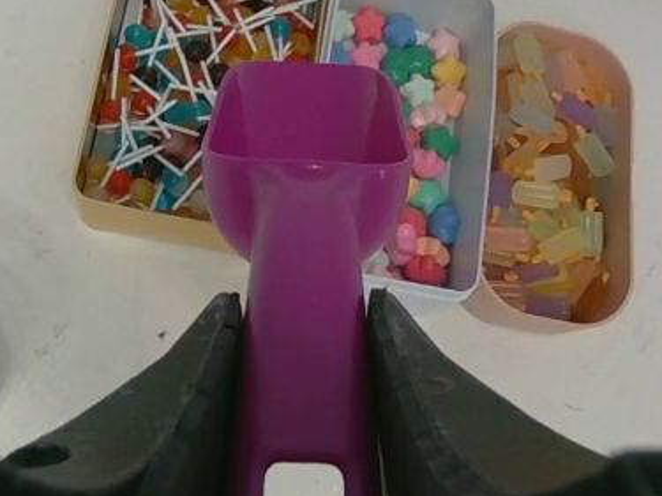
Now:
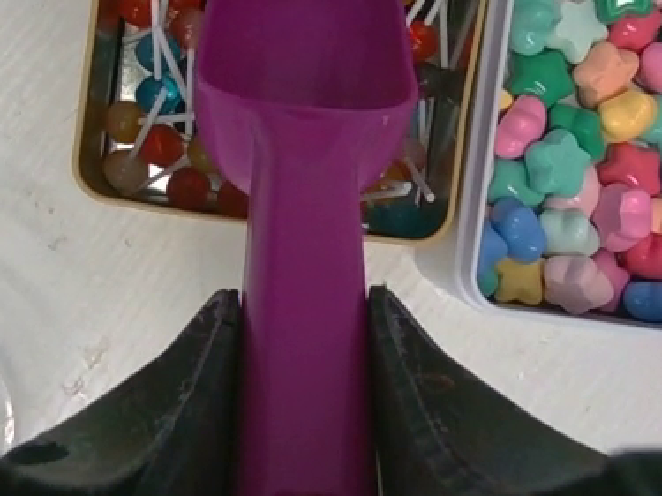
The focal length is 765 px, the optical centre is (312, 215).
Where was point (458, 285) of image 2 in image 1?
hidden
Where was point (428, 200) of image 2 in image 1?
hidden
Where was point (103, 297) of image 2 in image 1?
[69, 290]
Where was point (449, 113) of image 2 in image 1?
hidden
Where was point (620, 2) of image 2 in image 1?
hidden
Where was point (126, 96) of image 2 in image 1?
[99, 157]
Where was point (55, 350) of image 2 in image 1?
[33, 324]
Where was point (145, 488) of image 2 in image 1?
on the gripper
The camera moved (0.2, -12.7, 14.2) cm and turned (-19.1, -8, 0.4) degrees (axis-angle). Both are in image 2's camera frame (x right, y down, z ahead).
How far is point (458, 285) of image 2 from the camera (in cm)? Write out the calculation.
Match in image 1: hidden, so can't triangulate
Estimated depth ≈ 23.0 cm
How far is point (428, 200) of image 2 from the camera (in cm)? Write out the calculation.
Match in image 1: hidden, so can't triangulate
Estimated depth ≈ 24.4 cm
